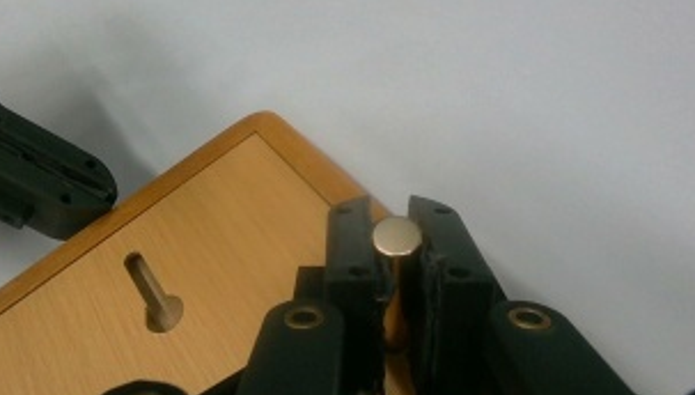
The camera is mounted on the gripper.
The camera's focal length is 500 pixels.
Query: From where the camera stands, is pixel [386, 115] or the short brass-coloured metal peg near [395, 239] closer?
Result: The short brass-coloured metal peg near [395, 239] is nearer the lens.
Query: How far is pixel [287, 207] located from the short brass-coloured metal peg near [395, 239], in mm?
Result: 52 mm or so.
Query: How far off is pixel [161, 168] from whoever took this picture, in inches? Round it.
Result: I'd estimate 7 in.
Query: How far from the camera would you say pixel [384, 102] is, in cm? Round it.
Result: Around 18 cm.
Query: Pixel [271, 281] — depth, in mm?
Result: That's 123 mm.
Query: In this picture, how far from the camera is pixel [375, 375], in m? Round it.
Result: 0.08 m or so.
